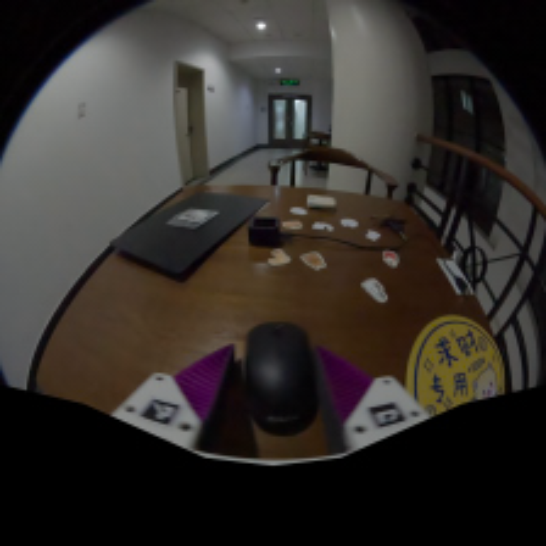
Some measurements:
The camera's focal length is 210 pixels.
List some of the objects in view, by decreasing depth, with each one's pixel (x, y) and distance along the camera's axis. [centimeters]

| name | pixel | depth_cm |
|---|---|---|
| wooden chair | [322, 154] | 112.4 |
| white rectangular box | [313, 201] | 47.3 |
| black laptop | [176, 240] | 34.7 |
| black box with cable | [262, 230] | 33.7 |
| small paper sticker | [388, 257] | 33.3 |
| small paper sticker | [279, 257] | 32.8 |
| small paper sticker | [313, 259] | 32.5 |
| small paper sticker | [376, 291] | 27.0 |

